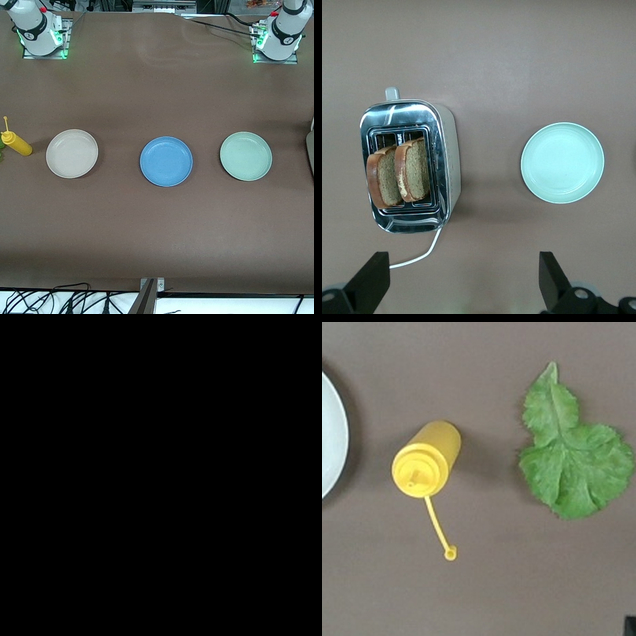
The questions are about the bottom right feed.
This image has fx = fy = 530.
the green lettuce leaf seen at (574, 455) length:
14 cm
real distance the green lettuce leaf seen at (574, 455) to the yellow squeeze bottle seen at (425, 458):
19 cm
far object the green lettuce leaf seen at (574, 455) vs the yellow squeeze bottle seen at (425, 458):
the green lettuce leaf
the green lettuce leaf seen at (574, 455) real width:
9 cm
